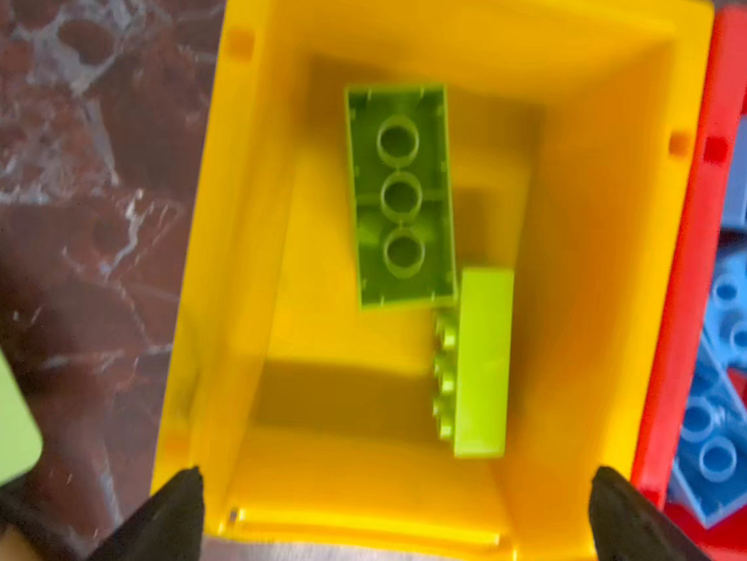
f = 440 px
Question: Quick one: lateral offset from the jaws to the yellow bin @ (239, 192)?
Answer: Left: 36 mm.

Question: How far in front of the end effector tip, along its axis, is the yellow bin @ (239, 192)?
Answer: 37 mm.

